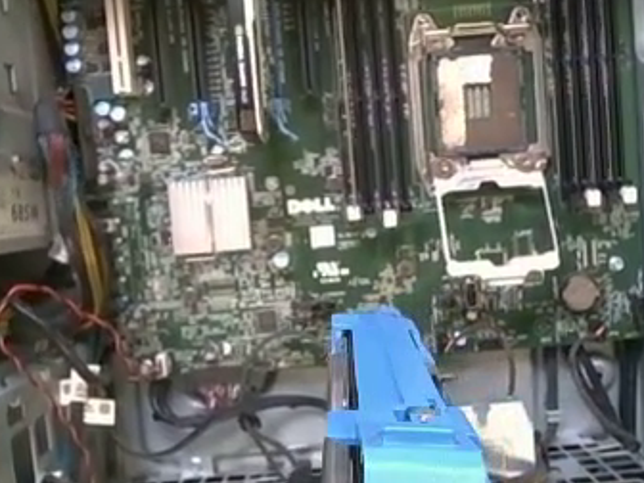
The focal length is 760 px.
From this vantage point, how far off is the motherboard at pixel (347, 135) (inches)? 17.4 inches
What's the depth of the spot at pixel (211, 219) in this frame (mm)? 438 millimetres
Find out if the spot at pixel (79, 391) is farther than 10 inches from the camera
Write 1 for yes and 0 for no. 1
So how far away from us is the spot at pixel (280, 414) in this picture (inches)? 18.2 inches
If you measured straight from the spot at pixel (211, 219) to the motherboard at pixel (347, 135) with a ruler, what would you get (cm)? 9.2 centimetres
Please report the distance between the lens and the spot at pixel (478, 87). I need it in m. 0.442 metres
